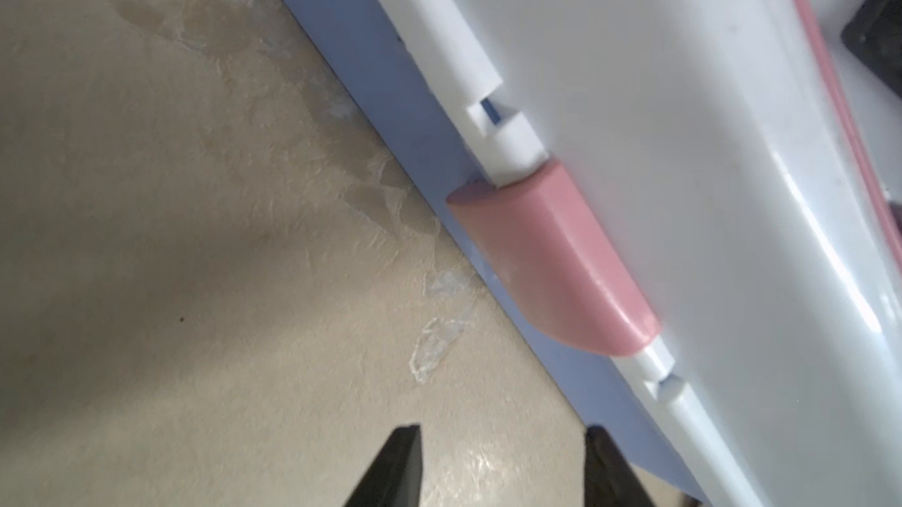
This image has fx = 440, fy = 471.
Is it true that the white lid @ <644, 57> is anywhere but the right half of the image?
no
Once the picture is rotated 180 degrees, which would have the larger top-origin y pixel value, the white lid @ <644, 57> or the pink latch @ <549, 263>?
the white lid
